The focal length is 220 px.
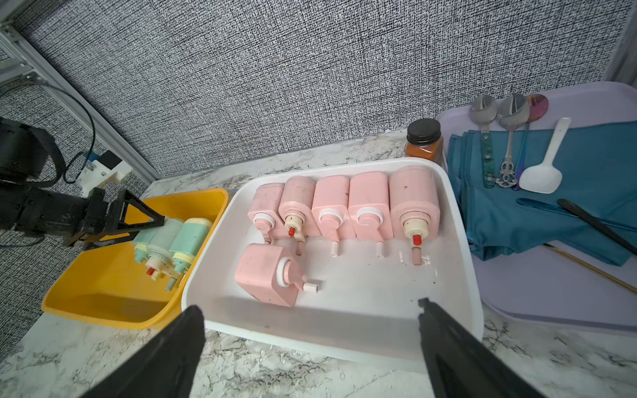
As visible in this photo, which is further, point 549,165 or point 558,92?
point 558,92

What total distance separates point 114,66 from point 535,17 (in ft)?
3.07

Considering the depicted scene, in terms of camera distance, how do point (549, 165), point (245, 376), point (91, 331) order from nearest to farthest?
point (245, 376)
point (549, 165)
point (91, 331)

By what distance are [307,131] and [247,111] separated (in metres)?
0.17

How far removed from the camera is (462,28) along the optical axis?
407 mm

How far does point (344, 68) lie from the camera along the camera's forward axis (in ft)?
1.61

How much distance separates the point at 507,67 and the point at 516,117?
118 millimetres

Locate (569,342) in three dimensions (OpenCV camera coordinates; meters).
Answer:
(0.244, 0.131, 0.210)

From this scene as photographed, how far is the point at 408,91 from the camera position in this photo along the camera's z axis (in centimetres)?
49.2

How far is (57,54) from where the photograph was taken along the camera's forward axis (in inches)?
23.65

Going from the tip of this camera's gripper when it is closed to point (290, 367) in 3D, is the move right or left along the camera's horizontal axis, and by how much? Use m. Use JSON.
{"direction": "left", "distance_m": 0.025}

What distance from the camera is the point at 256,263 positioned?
0.29 meters

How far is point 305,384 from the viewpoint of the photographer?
26.0cm

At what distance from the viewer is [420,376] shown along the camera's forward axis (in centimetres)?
23.0

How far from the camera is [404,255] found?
31.3 centimetres

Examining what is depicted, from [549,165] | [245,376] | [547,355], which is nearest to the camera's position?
[547,355]

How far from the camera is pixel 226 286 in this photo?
14.68 inches

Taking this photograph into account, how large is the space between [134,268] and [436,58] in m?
0.78

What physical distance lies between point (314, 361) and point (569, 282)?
29.0cm

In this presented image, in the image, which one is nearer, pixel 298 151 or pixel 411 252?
pixel 411 252

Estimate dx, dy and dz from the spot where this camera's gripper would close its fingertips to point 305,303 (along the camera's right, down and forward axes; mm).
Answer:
(-8, 96, 224)

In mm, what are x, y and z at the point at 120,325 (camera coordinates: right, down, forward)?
(-271, 177, 319)

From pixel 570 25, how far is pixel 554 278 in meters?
0.41

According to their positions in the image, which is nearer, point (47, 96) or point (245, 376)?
point (245, 376)

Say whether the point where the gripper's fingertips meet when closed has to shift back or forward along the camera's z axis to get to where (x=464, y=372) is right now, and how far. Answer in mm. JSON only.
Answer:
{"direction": "back", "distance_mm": 26}

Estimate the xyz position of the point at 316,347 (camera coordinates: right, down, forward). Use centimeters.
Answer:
(0.6, 13.7, 21.2)

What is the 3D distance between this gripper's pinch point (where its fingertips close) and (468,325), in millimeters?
177
